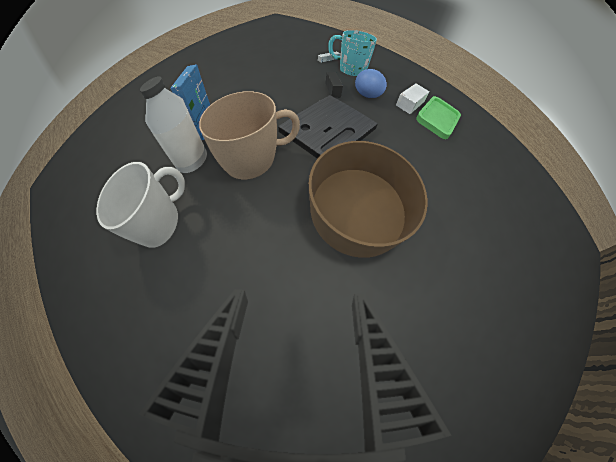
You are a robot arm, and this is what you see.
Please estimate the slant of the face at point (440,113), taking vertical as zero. About 90°
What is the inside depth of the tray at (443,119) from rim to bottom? About 8 mm
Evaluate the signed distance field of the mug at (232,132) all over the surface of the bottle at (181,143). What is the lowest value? About 26 mm
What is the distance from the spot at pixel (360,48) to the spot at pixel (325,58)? About 115 mm
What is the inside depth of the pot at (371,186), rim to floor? About 56 mm
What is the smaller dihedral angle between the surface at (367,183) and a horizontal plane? About 0°
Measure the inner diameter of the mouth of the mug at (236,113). About 95 mm
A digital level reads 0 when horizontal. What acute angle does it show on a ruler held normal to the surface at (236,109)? About 2°
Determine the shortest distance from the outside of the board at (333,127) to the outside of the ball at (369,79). About 50 mm
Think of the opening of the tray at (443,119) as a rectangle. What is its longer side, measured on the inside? About 112 mm
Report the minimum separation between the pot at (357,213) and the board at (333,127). About 12 mm
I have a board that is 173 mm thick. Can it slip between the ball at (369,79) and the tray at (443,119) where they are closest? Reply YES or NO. NO
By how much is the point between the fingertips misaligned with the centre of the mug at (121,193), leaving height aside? About 246 mm
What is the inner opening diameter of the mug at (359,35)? About 70 mm
